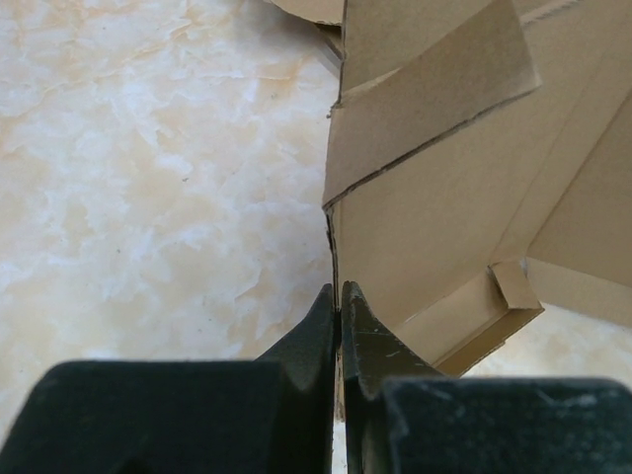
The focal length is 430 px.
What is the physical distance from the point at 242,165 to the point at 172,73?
3.94 inches

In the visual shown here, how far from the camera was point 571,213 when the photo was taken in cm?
23.4

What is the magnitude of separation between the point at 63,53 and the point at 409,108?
328 millimetres

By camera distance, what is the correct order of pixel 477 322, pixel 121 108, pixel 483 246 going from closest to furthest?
pixel 483 246 < pixel 477 322 < pixel 121 108

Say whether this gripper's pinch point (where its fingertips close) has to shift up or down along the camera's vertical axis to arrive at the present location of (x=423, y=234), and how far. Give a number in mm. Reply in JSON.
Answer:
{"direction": "up", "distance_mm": 20}

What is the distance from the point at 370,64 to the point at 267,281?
0.183 meters

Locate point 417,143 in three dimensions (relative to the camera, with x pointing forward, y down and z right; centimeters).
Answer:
(10.1, -2.2, 2.4)

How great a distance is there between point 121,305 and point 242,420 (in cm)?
25.3

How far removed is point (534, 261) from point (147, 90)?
30.4cm

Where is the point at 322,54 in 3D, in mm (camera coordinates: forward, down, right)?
(367, -157, 6)

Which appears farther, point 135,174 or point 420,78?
point 135,174

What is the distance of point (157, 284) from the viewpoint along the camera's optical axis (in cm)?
26.6

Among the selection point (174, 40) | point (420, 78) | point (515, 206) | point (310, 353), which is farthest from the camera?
point (174, 40)

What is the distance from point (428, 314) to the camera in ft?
0.884

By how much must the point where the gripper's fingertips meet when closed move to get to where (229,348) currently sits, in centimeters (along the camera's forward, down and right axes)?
(10.6, 4.6, -6.0)

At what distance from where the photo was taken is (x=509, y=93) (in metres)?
0.087

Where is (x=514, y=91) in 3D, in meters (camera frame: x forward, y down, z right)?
(0.086, -0.031, 0.042)

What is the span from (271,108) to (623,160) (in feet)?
0.784

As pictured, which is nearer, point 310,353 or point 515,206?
point 310,353

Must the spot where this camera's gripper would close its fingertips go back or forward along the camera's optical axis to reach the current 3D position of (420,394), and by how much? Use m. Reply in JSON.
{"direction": "back", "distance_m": 0.117}

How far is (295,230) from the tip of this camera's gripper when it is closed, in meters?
0.148

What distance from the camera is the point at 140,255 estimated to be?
273 millimetres

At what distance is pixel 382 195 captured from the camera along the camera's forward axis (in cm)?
14.8

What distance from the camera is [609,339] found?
0.286 meters

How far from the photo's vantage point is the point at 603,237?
0.770ft

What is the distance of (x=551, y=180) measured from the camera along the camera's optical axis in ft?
0.700

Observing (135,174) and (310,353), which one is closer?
(310,353)
